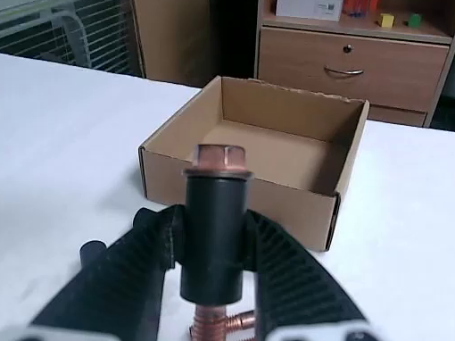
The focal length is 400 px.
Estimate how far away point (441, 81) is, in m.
1.08
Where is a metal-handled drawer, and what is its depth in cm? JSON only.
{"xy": [379, 70], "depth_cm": 112.4}
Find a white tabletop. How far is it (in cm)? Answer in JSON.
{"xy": [14, 115], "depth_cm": 45.0}
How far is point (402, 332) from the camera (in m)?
0.23
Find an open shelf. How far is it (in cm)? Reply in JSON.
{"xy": [431, 29], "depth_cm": 108.0}
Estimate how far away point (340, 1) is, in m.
1.13
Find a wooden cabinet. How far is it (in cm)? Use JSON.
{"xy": [285, 52], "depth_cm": 120.9}
